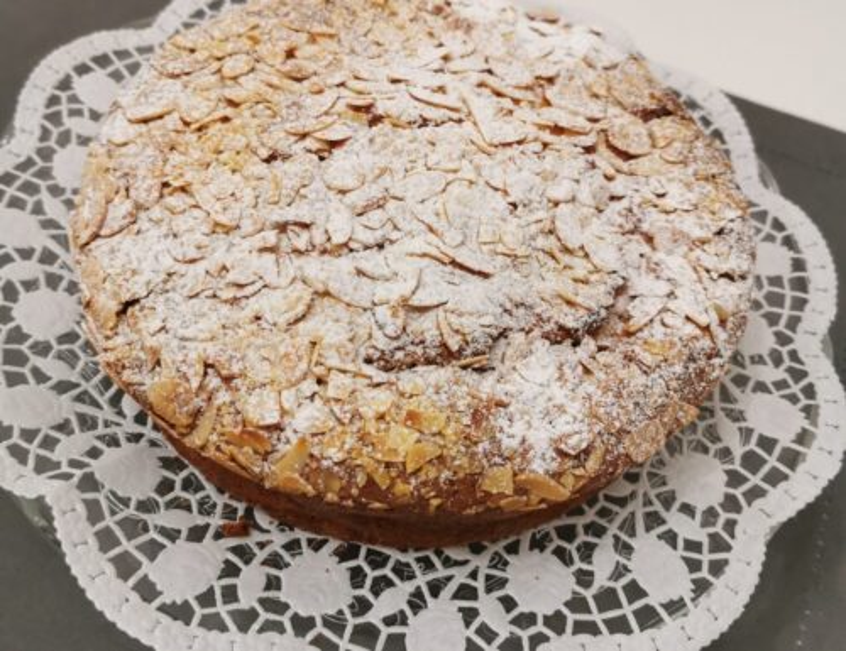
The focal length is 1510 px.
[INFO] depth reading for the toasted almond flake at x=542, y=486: 50.2 centimetres
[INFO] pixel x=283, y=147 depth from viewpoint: 54.3 centimetres
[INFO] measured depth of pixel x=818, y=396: 57.7 centimetres
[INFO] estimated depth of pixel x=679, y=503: 54.9 centimetres
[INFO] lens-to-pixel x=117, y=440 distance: 54.0 centimetres
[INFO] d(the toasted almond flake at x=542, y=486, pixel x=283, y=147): 15.3 centimetres
